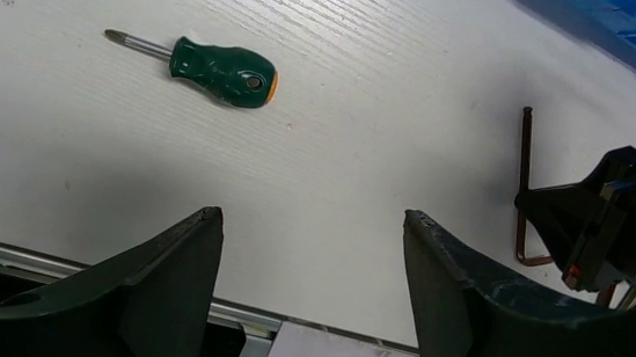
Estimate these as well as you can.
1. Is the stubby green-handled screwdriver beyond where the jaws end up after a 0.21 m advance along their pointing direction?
No
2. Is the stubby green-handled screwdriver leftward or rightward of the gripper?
Left
